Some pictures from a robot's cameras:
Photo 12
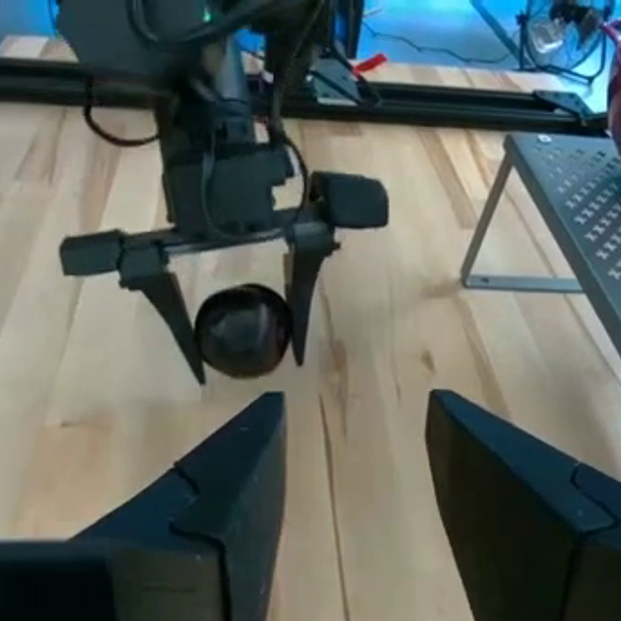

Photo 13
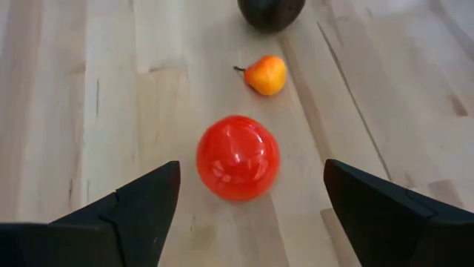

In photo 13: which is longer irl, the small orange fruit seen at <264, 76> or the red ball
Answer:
the red ball
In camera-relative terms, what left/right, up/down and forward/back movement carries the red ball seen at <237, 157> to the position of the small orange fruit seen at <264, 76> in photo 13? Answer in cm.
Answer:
right by 2.2 cm; up by 5.8 cm; forward by 4.6 cm
